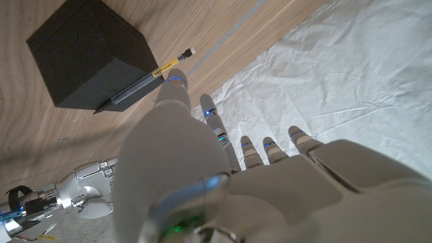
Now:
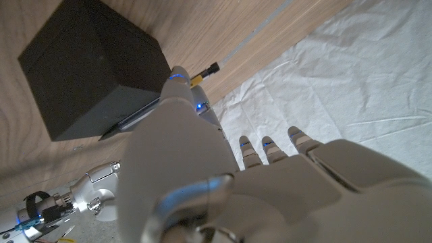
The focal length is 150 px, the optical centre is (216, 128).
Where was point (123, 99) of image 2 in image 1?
[117, 73]
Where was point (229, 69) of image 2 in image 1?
[209, 68]
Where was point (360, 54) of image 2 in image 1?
[318, 57]
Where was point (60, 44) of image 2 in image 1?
[66, 29]
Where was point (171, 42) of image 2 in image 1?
[155, 37]
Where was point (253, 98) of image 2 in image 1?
[233, 97]
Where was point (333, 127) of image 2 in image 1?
[301, 120]
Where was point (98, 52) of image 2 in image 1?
[98, 35]
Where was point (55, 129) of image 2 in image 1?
[57, 96]
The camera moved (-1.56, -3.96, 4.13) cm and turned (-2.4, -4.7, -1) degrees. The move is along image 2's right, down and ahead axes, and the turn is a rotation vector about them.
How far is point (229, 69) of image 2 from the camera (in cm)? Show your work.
Match in image 1: (209, 68)
Lens distortion: small, but non-square pixels can throw off triangulation
Depth ≈ 39.8 cm
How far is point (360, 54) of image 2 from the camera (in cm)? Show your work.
Match in image 1: (318, 57)
Lens distortion: small, but non-square pixels can throw off triangulation
Depth ≈ 39.1 cm
